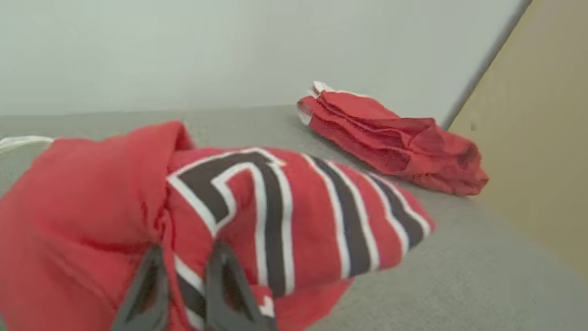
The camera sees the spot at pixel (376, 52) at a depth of 93 cm.
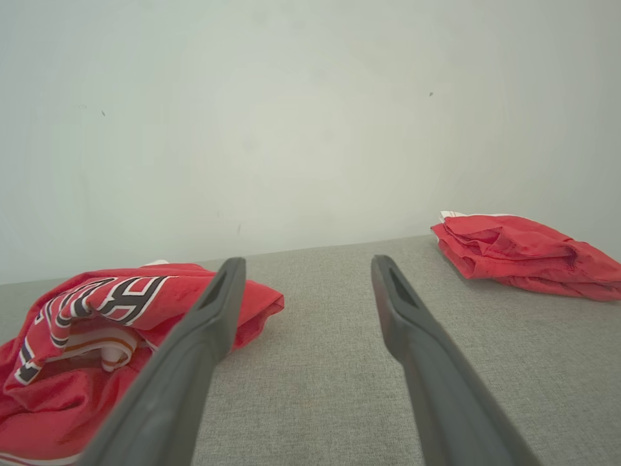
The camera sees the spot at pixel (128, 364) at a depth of 23 cm.
